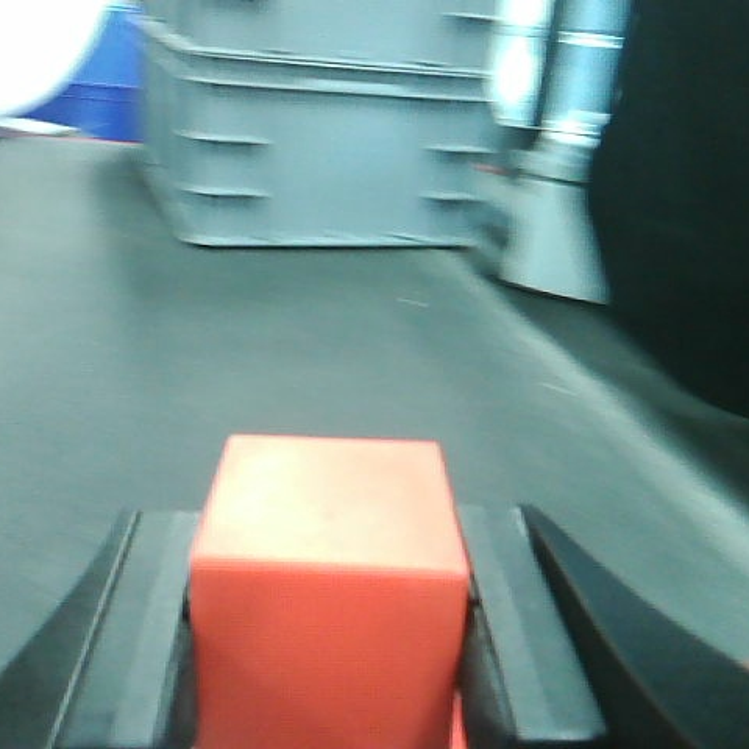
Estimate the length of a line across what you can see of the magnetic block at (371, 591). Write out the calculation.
Physical span: about 3.2 cm
Edge pixels: (189, 591), (470, 591)
Apparent span = 470 - 189 = 281 px
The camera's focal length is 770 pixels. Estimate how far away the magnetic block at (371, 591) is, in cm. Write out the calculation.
Depth = focal length * physical span / apparent span = 770 * 3.2 / 281 = 8.8 cm
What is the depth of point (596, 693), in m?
0.07
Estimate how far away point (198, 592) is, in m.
0.09
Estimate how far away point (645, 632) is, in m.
0.08
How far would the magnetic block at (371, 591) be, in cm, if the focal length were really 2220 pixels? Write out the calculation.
Depth = focal length * physical span / apparent span = 2220 * 3.2 / 281 = 25.3 cm
